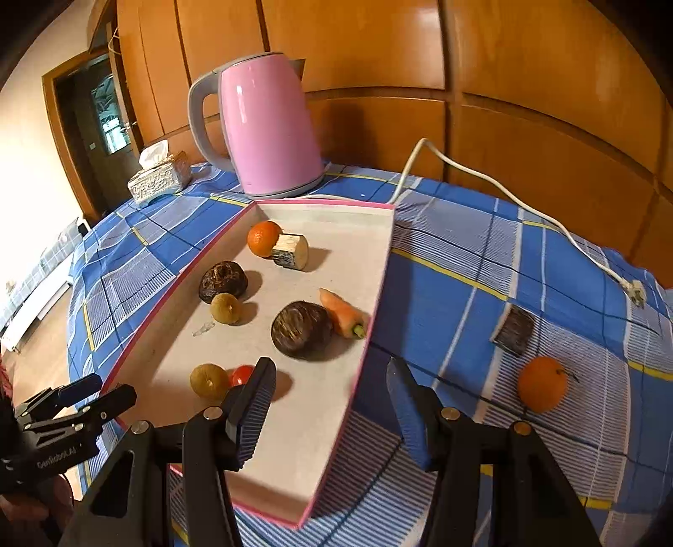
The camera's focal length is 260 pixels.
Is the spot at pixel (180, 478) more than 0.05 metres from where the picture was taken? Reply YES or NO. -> YES
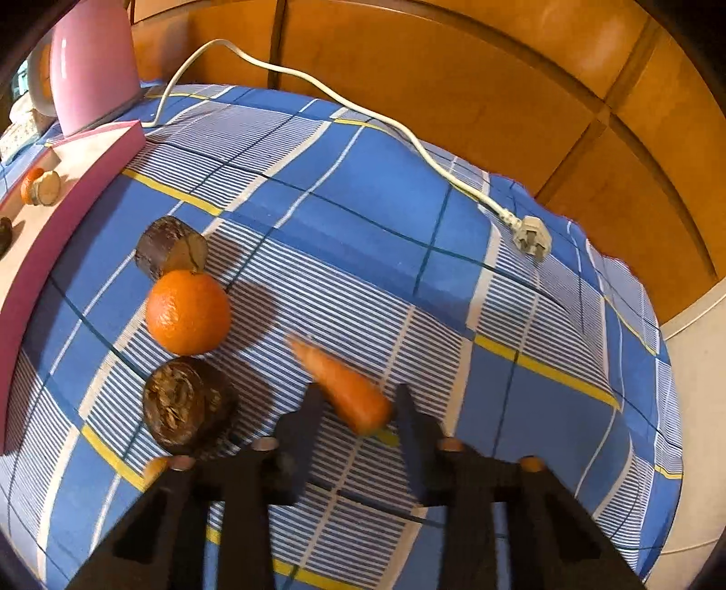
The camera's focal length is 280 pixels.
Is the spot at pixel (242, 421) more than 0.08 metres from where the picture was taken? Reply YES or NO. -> YES
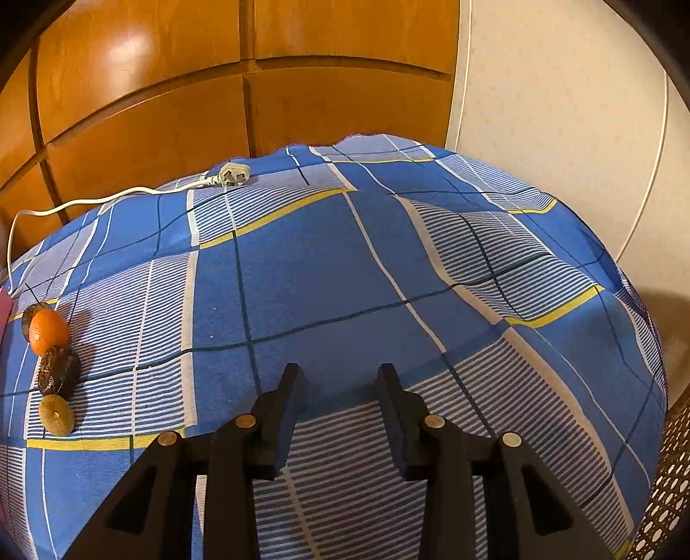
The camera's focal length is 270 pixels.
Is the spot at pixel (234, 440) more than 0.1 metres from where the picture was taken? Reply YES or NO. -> NO
